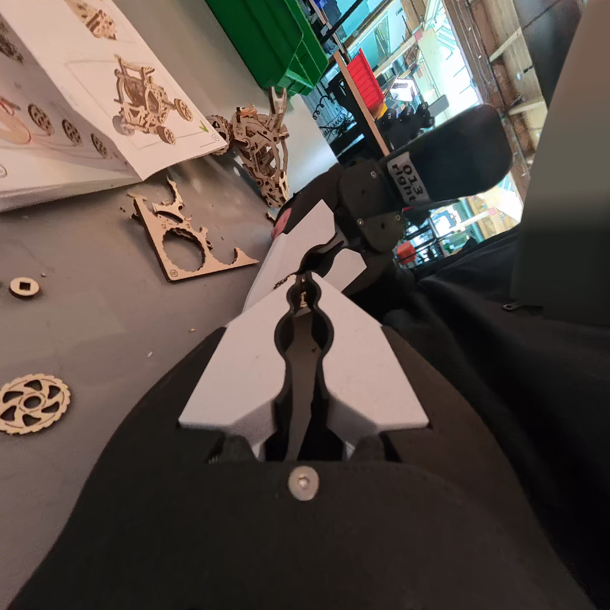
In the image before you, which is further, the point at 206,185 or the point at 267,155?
the point at 267,155

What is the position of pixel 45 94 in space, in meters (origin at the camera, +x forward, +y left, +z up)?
(0.138, 0.140, 0.114)

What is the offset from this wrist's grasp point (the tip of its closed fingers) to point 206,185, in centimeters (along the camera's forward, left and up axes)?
(8.5, 9.1, 9.5)

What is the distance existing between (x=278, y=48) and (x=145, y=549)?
0.584 m

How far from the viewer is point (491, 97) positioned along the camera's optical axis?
4.473m

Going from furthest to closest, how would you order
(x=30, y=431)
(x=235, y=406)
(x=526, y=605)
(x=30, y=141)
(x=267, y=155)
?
(x=267, y=155), (x=30, y=141), (x=30, y=431), (x=235, y=406), (x=526, y=605)

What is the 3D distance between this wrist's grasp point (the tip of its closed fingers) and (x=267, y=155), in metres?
0.199

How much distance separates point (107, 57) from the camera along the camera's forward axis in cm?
17.9

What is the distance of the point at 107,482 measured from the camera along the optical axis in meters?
0.053

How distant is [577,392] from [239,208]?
0.289 metres

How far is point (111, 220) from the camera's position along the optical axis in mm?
154

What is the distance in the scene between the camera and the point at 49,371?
0.108 meters

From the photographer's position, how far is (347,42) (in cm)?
473.6

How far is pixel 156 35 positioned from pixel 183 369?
0.371 meters

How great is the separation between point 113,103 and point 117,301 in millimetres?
142

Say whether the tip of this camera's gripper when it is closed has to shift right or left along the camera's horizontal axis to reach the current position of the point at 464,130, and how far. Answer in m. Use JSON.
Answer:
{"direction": "right", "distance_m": 0.082}

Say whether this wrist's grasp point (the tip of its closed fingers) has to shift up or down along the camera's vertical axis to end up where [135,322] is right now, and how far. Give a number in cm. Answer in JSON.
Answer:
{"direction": "down", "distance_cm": 2.5}

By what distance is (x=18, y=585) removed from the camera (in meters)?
0.083

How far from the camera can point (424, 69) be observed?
4821mm

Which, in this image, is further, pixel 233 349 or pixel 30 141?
pixel 30 141

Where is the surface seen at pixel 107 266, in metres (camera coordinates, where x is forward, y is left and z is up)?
(0.142, 0.109, 0.022)

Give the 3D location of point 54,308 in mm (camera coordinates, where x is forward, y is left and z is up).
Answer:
(117, 115, -2)

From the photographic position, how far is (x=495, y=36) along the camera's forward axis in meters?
4.259

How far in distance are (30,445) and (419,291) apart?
0.309m

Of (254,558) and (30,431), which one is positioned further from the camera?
(30,431)

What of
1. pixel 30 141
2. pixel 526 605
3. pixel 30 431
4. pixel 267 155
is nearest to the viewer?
pixel 526 605

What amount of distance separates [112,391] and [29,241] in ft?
0.263
